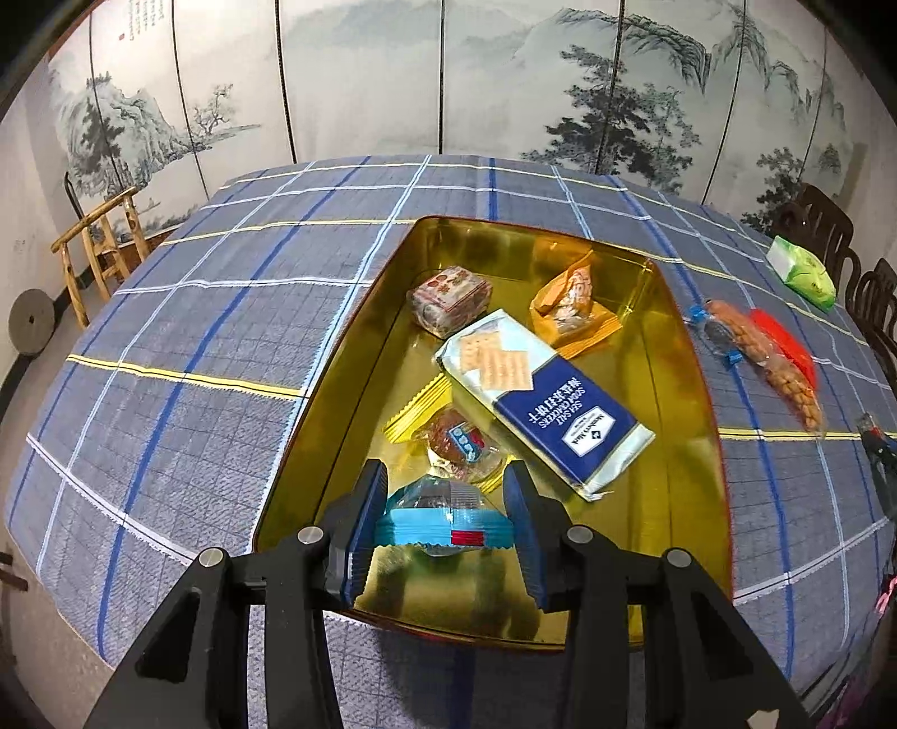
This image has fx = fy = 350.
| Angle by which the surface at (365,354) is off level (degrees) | 88 |
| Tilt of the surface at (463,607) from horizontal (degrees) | 0 |
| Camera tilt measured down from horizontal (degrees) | 49 |
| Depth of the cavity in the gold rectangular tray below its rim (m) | 0.05 |
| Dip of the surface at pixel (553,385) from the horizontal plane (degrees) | 2 |
